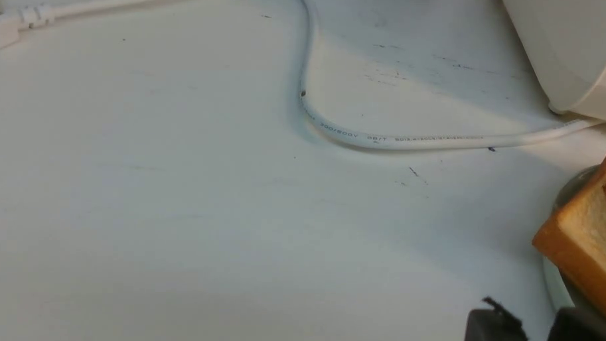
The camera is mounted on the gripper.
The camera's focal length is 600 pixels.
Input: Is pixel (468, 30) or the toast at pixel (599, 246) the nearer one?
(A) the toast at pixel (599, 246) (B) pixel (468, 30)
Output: (A)
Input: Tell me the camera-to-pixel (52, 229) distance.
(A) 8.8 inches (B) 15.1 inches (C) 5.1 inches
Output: (A)
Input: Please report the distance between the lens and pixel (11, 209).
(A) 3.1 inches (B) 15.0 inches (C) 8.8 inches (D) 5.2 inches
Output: (C)
